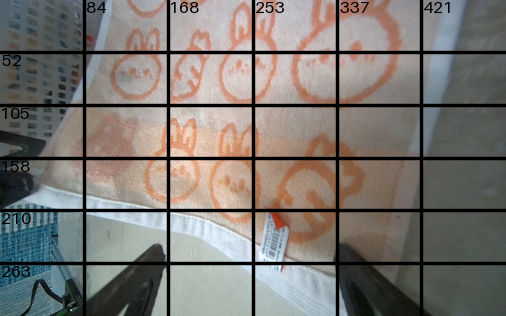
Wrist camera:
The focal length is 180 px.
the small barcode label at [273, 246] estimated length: 0.03 m
